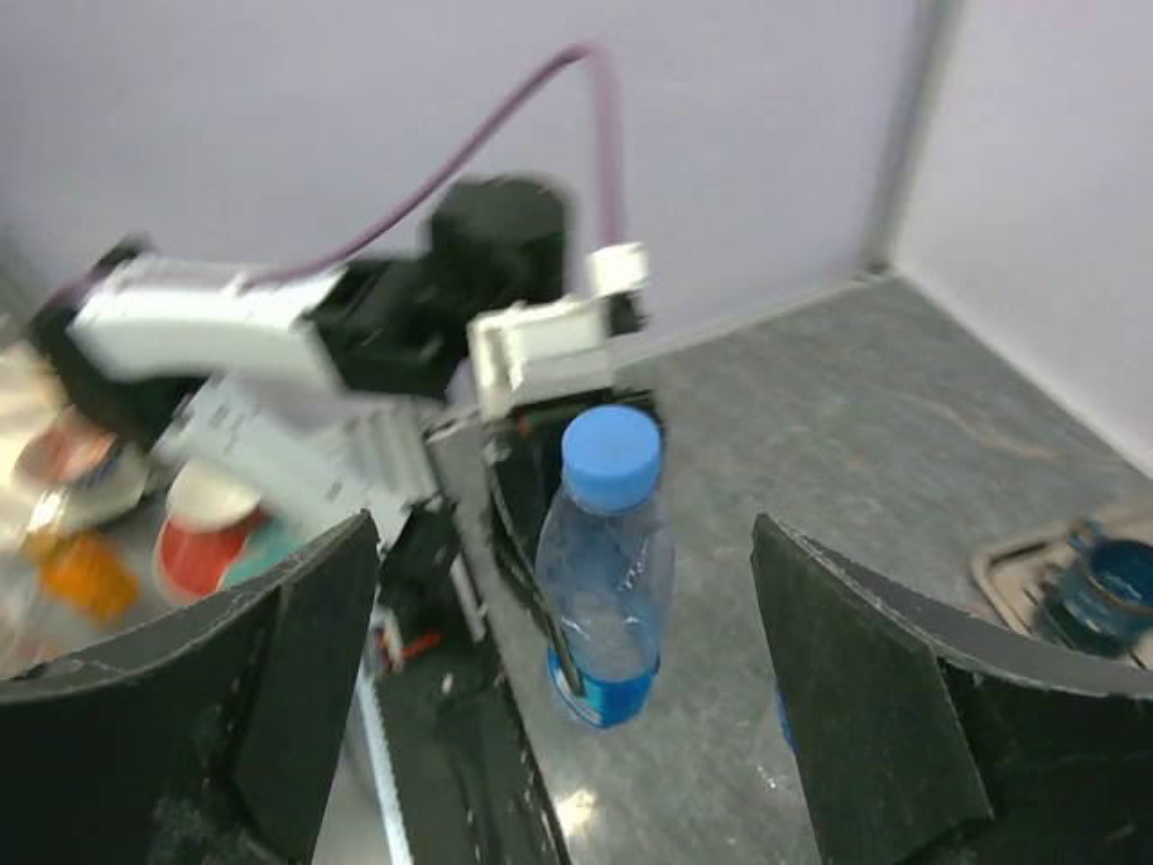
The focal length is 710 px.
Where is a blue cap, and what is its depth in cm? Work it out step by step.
Location: (609, 449)
Endpoints: (612, 406), (612, 512)
Span in pixels = 512 - 406 = 106 px
Physical span ≈ 3.5 cm
Distance from the camera = focal length * physical span / span in pixels = 710 * 3.5 / 106 = 23.4 cm
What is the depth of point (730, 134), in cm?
83.4
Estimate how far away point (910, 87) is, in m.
0.871
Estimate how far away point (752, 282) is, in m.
1.014
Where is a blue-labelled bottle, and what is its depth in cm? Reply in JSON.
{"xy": [606, 557], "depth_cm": 25.4}
